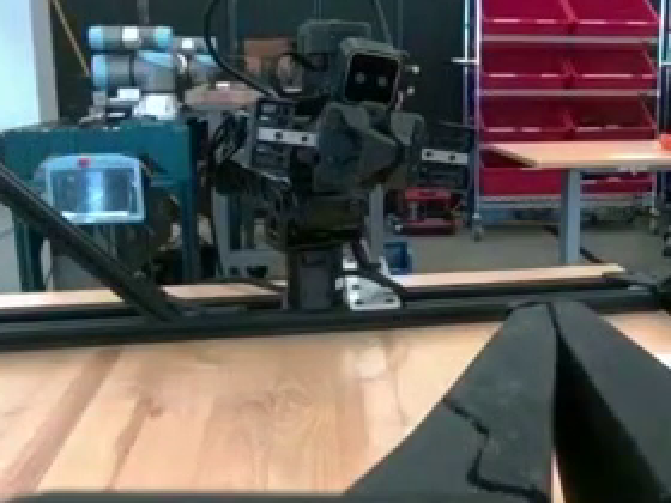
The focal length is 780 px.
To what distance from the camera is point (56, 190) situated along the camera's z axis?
265.9 cm

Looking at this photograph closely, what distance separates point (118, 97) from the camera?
9.363ft

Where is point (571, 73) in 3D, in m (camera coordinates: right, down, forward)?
(1.319, -0.997, 4.139)

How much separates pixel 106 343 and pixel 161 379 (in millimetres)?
111

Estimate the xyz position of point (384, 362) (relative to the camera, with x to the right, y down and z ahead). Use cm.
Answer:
(4.6, 9.7, 69.0)

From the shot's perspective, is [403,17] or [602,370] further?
[403,17]

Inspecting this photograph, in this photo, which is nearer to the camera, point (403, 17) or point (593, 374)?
point (593, 374)

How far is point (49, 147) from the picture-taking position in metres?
2.741

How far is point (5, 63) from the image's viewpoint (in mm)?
5413

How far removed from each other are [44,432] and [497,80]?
387.1 cm

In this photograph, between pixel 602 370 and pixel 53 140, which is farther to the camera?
pixel 53 140

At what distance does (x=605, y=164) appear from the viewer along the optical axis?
9.941ft

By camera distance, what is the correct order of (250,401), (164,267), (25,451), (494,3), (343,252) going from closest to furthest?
(25,451)
(250,401)
(343,252)
(164,267)
(494,3)

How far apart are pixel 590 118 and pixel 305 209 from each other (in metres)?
3.848

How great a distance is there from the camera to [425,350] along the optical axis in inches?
27.91

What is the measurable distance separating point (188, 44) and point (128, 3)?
1.454 m

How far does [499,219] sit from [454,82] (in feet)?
3.204

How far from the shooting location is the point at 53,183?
2.653 metres

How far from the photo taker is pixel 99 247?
2.459 ft

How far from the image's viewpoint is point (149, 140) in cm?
273.0

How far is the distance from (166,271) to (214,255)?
0.190m

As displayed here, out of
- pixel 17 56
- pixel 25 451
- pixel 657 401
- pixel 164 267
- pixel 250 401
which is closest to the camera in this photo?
pixel 657 401

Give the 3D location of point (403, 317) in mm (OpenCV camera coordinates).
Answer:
(70, 64, 768)
